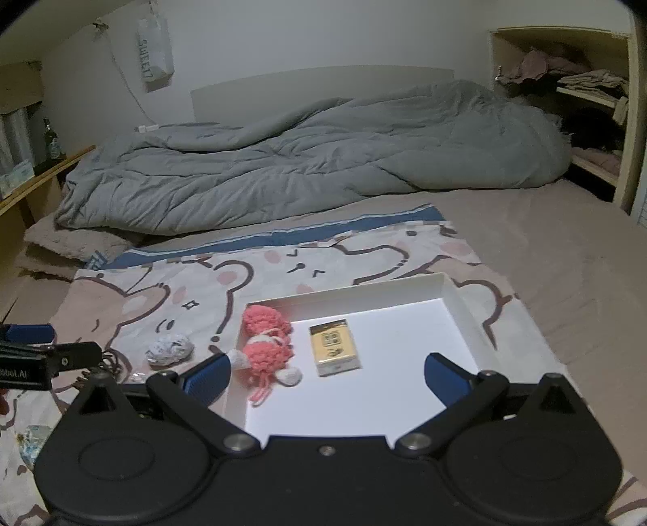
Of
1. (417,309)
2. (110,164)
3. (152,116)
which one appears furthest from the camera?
(152,116)

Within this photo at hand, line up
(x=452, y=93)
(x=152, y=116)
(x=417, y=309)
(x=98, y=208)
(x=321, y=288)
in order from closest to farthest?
(x=417, y=309)
(x=321, y=288)
(x=98, y=208)
(x=452, y=93)
(x=152, y=116)

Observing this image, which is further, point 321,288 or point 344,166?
point 344,166

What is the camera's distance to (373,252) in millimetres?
588

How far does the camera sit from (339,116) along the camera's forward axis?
0.968 m

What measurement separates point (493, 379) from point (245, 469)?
7.5cm

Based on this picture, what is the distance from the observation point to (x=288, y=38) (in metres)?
0.920

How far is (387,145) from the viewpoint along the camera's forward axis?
2.678 feet

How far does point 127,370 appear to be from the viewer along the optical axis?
1.332ft

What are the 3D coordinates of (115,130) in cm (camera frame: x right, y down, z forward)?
(-100.6, -70.3, 100.7)

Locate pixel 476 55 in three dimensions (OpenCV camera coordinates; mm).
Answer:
(690, -1065, 995)

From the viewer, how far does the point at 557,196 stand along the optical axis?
738mm

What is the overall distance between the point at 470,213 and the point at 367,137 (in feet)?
1.309

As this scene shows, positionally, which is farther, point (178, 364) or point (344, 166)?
point (344, 166)

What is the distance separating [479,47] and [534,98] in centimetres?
37.8

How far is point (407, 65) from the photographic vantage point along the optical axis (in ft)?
3.394

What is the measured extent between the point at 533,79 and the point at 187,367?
144.7 centimetres

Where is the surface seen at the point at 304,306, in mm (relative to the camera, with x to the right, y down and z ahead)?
(-40, 39, 457)

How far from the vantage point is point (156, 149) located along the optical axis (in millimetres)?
861

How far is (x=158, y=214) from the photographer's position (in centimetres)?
73.1

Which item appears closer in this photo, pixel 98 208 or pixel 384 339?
pixel 384 339

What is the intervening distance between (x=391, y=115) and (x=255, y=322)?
90.4 cm

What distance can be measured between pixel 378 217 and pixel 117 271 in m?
0.667
